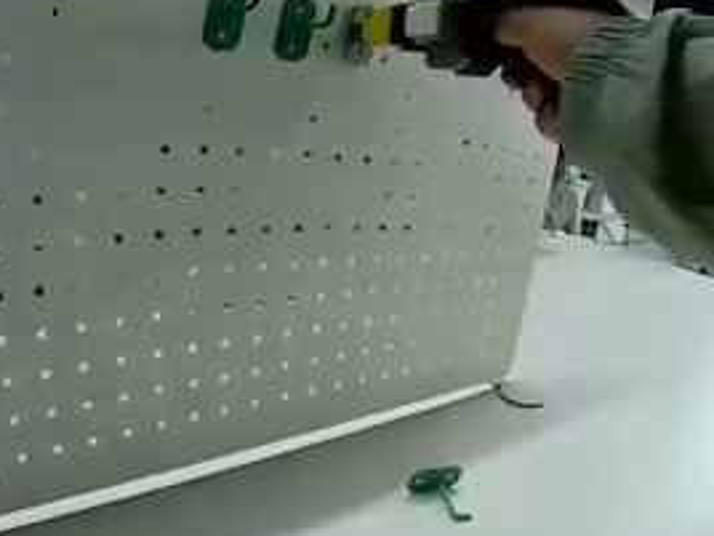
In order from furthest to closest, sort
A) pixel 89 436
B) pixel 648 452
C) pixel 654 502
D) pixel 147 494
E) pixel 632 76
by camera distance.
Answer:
pixel 648 452 > pixel 654 502 > pixel 147 494 > pixel 89 436 > pixel 632 76

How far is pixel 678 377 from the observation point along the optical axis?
2.307 feet

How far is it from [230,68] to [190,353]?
0.185 meters

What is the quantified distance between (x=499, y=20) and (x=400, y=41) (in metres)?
0.070

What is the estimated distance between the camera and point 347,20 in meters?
0.370

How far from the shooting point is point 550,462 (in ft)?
1.490

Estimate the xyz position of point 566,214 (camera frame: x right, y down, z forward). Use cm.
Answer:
(105.6, -29.6, 275.7)

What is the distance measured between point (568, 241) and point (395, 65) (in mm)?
1677

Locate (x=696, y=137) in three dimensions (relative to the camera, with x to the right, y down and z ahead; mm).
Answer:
(128, -57, 189)

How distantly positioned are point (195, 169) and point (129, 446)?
18.6 centimetres

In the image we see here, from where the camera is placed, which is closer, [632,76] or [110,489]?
[632,76]

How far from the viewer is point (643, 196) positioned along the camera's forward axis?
0.213 meters

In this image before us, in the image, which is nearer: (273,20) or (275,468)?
(273,20)

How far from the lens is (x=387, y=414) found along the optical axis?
0.505 metres

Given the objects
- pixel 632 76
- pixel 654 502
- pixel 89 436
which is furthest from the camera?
pixel 654 502

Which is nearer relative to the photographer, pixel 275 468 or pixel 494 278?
pixel 275 468

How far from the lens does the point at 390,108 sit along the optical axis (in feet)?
1.363

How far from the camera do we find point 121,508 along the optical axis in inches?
13.48

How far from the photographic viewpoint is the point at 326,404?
456 millimetres

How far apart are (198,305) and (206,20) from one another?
18.1cm

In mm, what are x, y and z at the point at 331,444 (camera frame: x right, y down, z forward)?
(-24, 145, 456)

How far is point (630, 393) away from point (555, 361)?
116 millimetres

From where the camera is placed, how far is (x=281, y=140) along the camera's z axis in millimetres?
369
